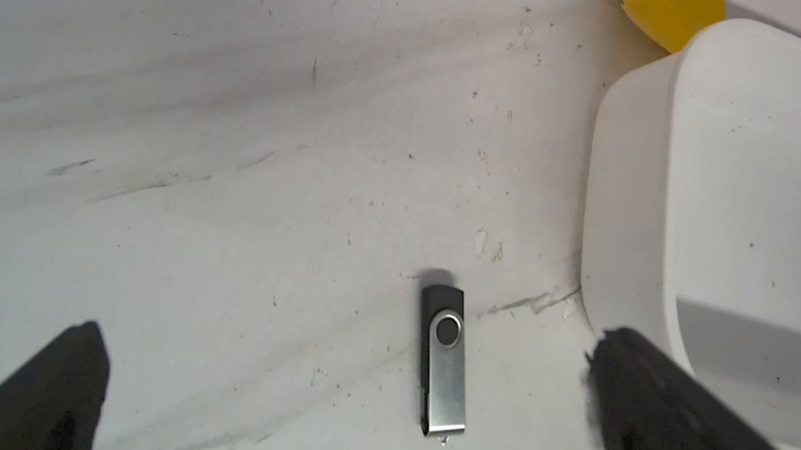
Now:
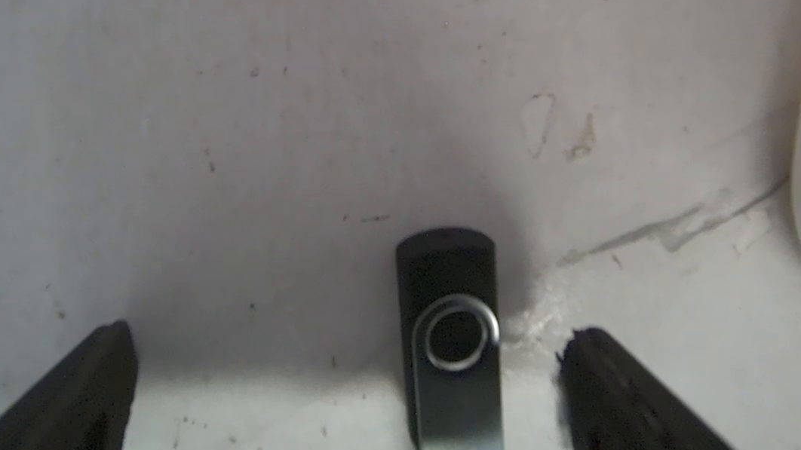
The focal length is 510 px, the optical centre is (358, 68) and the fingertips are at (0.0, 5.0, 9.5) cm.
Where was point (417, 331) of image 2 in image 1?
[432, 325]
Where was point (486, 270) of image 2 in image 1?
[462, 301]
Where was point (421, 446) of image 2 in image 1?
[429, 388]
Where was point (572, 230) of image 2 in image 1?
[493, 296]
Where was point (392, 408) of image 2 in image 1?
[412, 379]
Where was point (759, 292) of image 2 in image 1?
[574, 342]
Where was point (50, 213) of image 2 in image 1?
[280, 252]
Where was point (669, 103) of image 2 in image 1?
[532, 242]
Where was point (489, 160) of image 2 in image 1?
[460, 257]
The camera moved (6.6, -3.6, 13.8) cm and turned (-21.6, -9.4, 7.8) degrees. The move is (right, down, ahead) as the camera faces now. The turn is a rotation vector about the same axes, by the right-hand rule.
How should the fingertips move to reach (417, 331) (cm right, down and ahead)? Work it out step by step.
Same point in image 1: (432, 325)
Lens distortion: small
Without the rotation = (432, 325) rotated by (21.6, 9.4, -7.8) degrees = (529, 103)
Shift in y = 103 - 331 = -228 px
Pixels from centre = 103 - 68 = 35 px
Depth = (focal length * move down - pixels from centre * move ahead) / shift = (510 * (-3.6) - 35 * 13.8) / (-228) = (-1836 - 483) / (-228) = -2319 / (-228) = 10.2 cm
Right of the camera: about 1.2 cm
Down from the camera: about 4.9 cm
From the fingertips = (right, down, depth) - fingertips = (1.2, 4.9, 10.2) - (0.0, 5.0, 9.5) = (1.2, -0.1, 0.7) cm
Between the fingers? maybe
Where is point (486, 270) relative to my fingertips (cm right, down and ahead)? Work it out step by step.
Same point in image 1: (462, 301)
Lens distortion: small, but non-square pixels can throw off triangulation
Estimated depth: about 9.6 cm
Right of the camera: about 2.4 cm
Down from the camera: about 3.6 cm
From the fingertips = (right, down, depth) - fingertips = (2.4, 3.6, 9.6) - (0.0, 5.0, 9.5) = (2.4, -1.4, 0.1) cm
Between the fingers? maybe
